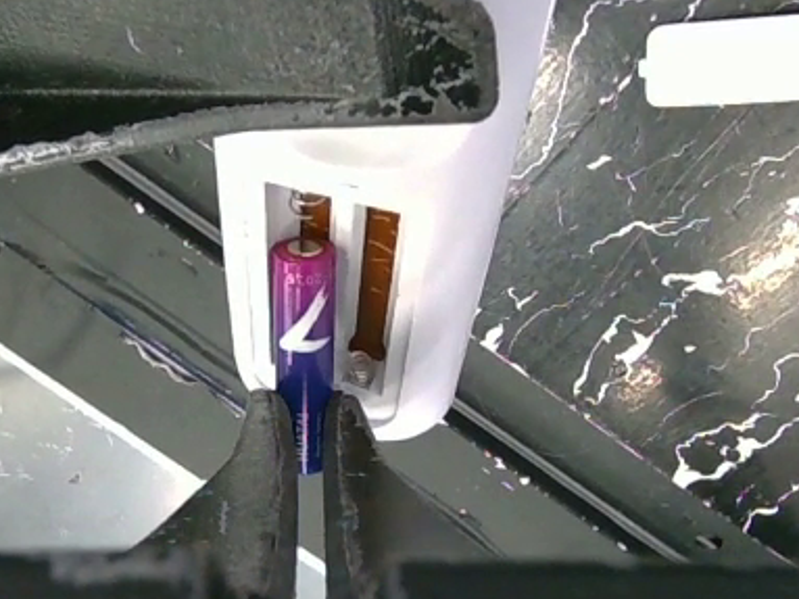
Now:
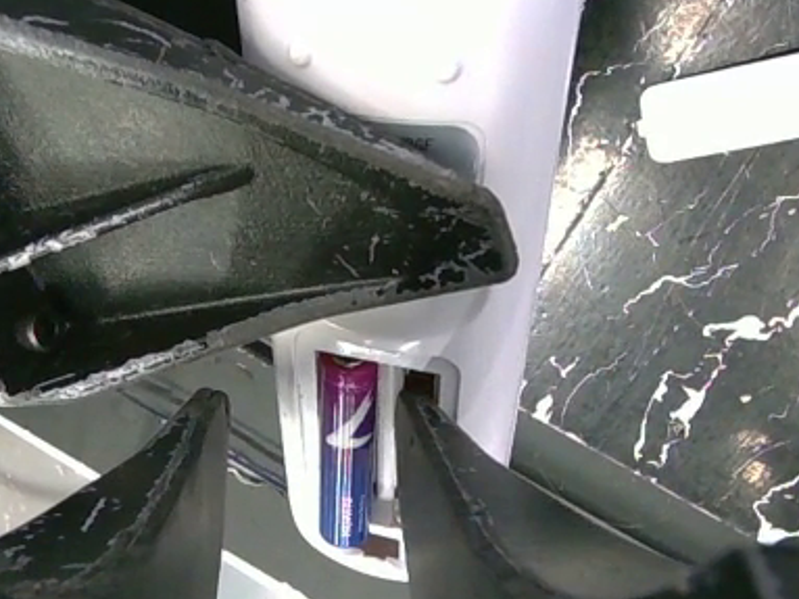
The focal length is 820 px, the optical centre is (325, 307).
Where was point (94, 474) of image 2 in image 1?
[19, 359]
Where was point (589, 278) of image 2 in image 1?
[561, 215]
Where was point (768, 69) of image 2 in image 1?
[781, 25]
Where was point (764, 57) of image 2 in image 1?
[780, 12]
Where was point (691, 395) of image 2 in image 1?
[639, 340]
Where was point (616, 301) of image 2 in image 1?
[583, 240]
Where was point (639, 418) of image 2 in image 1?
[584, 356]
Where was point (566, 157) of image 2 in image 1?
[560, 87]
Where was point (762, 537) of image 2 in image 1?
[678, 477]
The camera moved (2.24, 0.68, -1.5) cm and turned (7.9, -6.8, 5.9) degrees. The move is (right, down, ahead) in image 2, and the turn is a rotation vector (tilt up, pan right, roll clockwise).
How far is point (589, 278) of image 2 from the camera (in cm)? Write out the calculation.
In image 1: (561, 215)
Lens distortion: small
With the camera's turn undone = (561, 215) rotated by (-7.9, 6.8, -5.9) degrees = (663, 297)
Shift in x = 663 - 589 = 74 px
Pixels from centre = 663 - 325 = 338 px
Depth = (focal length * move right - pixels from centre * move ahead) / shift = (820 * 2.24 - 338 * (-1.5)) / 74 = (1836.8 - (-507)) / 74 = 2343.8 / 74 = 31.7 cm
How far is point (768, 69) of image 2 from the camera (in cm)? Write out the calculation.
In image 1: (781, 25)
Lens distortion: small
With the camera's turn undone = (781, 25) rotated by (-7.9, 6.8, -5.9) degrees = (867, 79)
Shift in x = 867 - 768 = 99 px
Pixels from centre = 867 - 325 = 542 px
Depth = (focal length * move right - pixels from centre * move ahead) / shift = (820 * 2.24 - 542 * (-1.5)) / 99 = (1836.8 - (-813)) / 99 = 2649.8 / 99 = 26.8 cm
